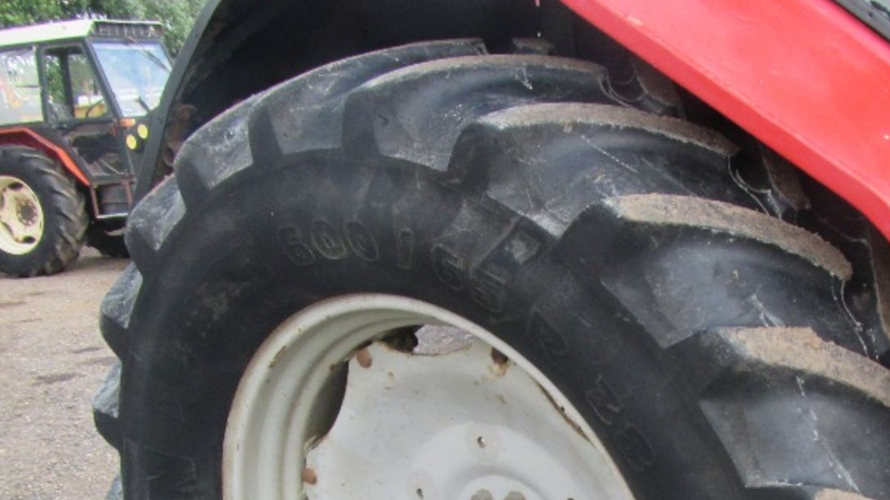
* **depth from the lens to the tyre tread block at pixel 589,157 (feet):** 7.3
